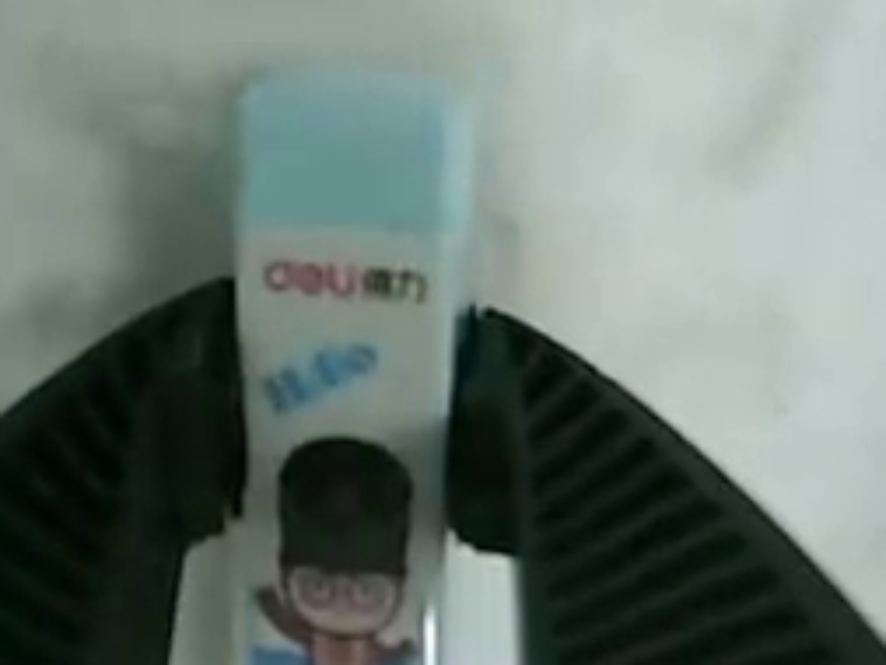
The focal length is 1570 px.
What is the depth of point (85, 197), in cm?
12.8
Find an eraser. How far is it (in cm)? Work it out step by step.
Pixel: (351, 159)
Opposite edges: (248, 484), (440, 487)
Span in pixels = sqrt((440 - 248)^2 + (487 - 484)^2) = 192 px
Real span: about 1.5 cm
Distance = focal length * real span / span in pixels = 1570 * 1.5 / 192 = 12.3 cm
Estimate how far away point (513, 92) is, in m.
0.13
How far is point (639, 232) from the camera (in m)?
0.13
